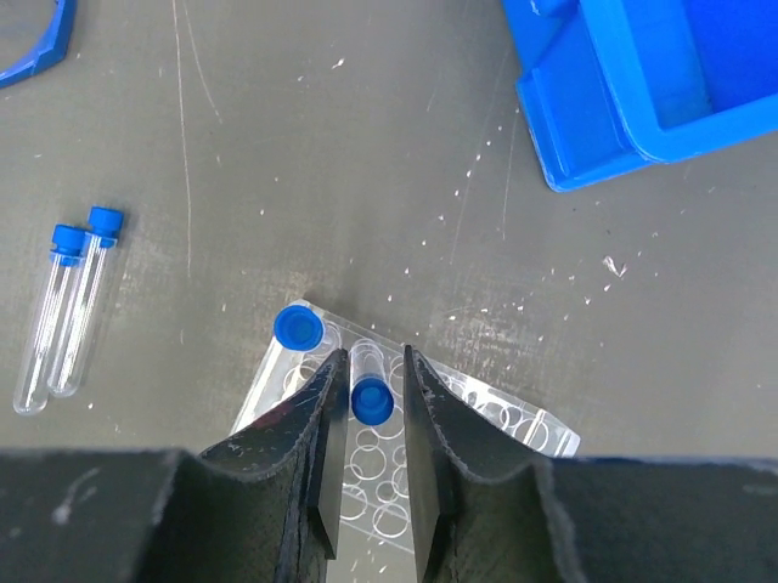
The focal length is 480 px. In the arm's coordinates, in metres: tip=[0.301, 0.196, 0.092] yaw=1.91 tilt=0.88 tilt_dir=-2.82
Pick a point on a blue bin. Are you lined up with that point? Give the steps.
Blue bin: at (630, 85)
Where the gripper would land if lowered vertically: (374, 339)
Offset right in the picture ≈ 0.075 m
Offset up in the picture ≈ 0.083 m
Picture right, in the arm's axes = (cos(yaw), sin(yaw)) = (cos(1.91), sin(1.91)) = (-0.333, 0.943)
Picture up, in the arm's axes = (-sin(yaw), cos(yaw)) = (-0.943, -0.333)
Move = offset right * picture right + offset up * picture up = 0.075 * (-0.333, 0.943) + 0.083 * (-0.943, -0.333) = (-0.103, 0.043) m
New position = tip + move = (0.301, 0.196) + (-0.103, 0.043) = (0.198, 0.239) m
Distance to move = sqrt((-0.103)^2 + 0.043^2) = 0.112 m
Lined up (within 0.02 m)? 0.112 >= 0.02, so no
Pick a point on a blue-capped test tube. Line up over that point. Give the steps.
Blue-capped test tube: at (30, 395)
Where the gripper would land if lowered vertically: (374, 339)
Offset right in the picture ≈ -0.161 m
Offset up in the picture ≈ -0.027 m
Picture right, in the arm's axes = (cos(yaw), sin(yaw)) = (cos(1.91), sin(1.91)) = (-0.333, 0.943)
Picture up, in the arm's axes = (-sin(yaw), cos(yaw)) = (-0.943, -0.333)
Move = offset right * picture right + offset up * picture up = -0.161 * (-0.333, 0.943) + (-0.027) * (-0.943, -0.333) = (0.079, -0.143) m
New position = tip + move = (0.301, 0.196) + (0.079, -0.143) = (0.380, 0.053) m
Distance to move = sqrt(0.079^2 + (-0.143)^2) = 0.163 m
Lined up to begin with (within 0.02 m)? 0.163 >= 0.02, so no
